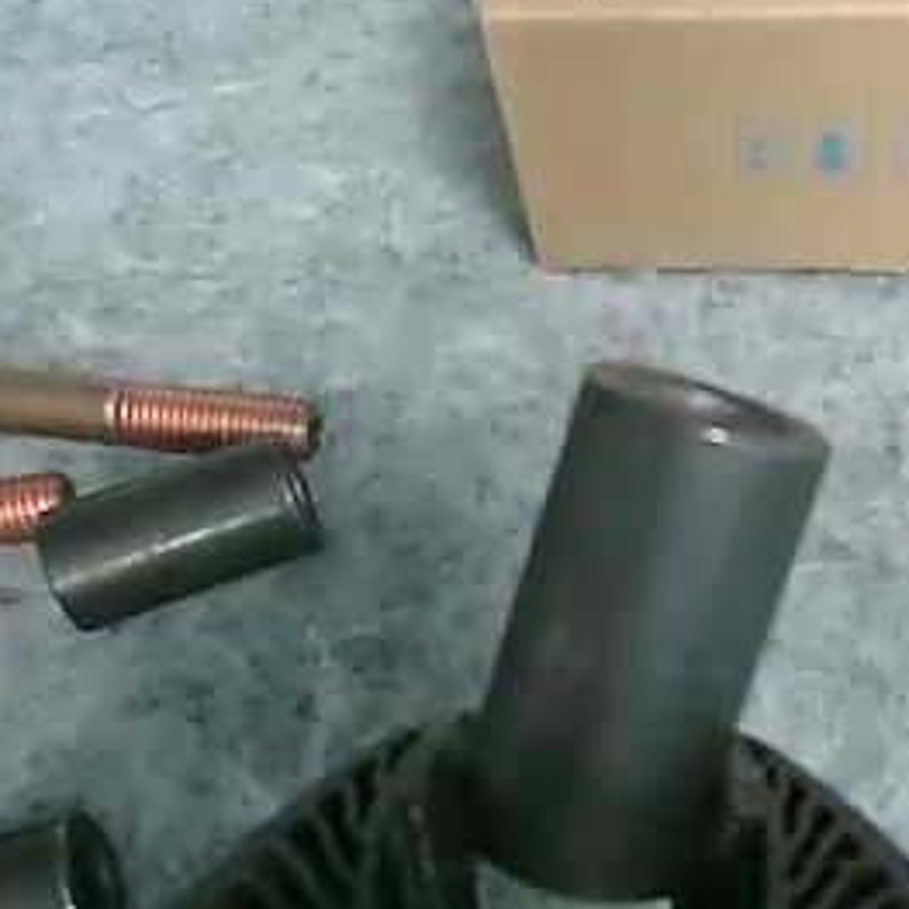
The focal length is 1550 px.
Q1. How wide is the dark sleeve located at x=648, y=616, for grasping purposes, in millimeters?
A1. That'd be about 19mm.

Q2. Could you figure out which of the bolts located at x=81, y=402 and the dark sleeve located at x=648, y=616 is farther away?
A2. My answer is the bolts.

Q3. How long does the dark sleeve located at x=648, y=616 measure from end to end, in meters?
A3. 0.038m or so.

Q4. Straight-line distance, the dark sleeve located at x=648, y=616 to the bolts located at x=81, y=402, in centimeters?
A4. roughly 14.5cm

